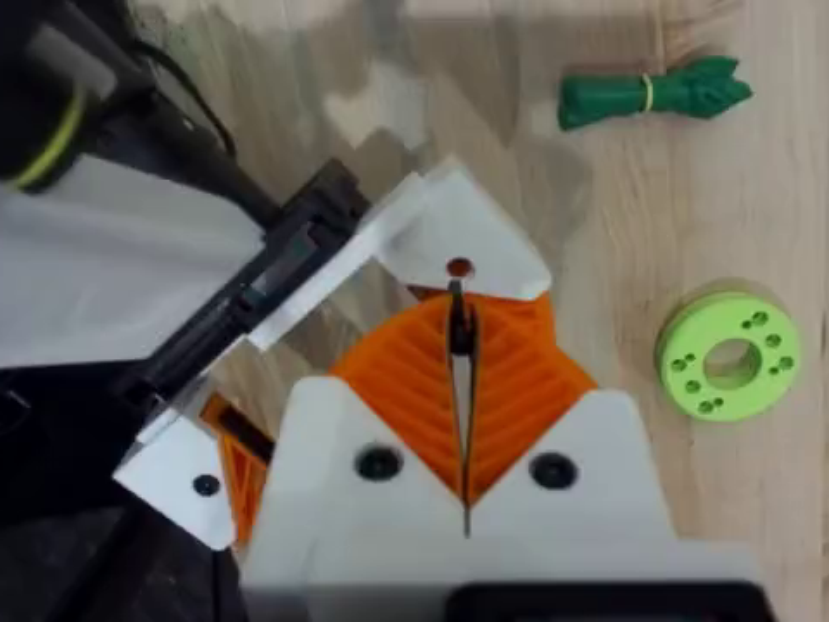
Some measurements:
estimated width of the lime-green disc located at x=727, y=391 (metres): 0.090
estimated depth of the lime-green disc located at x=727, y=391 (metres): 0.412
